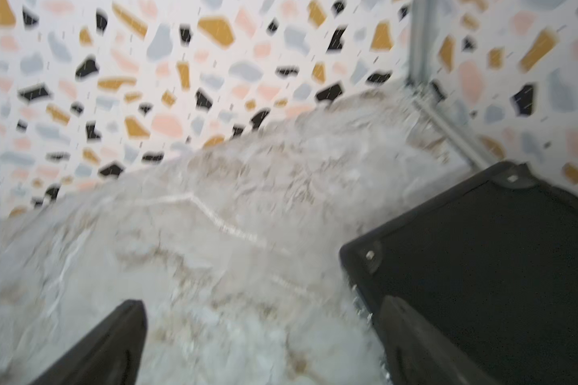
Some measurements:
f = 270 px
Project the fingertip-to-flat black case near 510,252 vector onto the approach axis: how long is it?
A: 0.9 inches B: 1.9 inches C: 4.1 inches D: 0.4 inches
C
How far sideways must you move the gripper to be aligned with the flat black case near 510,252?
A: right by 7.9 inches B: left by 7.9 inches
A
